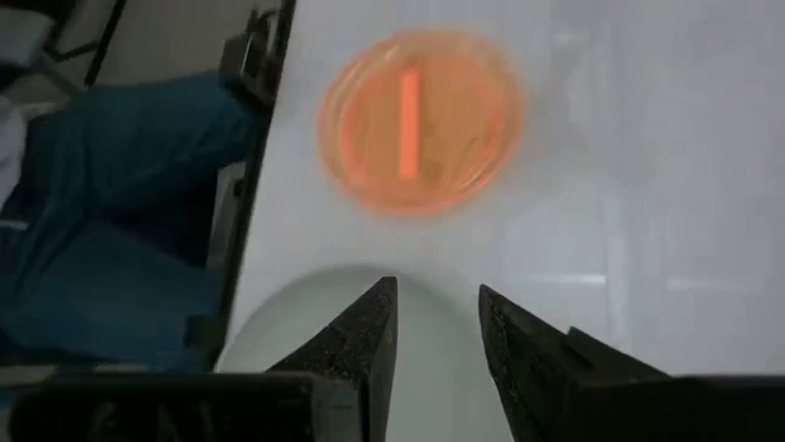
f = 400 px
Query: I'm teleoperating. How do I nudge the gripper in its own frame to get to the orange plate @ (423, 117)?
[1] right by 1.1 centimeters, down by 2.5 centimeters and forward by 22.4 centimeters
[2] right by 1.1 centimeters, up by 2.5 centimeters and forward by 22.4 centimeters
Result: 2
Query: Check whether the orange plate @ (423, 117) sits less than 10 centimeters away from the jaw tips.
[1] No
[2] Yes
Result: 1
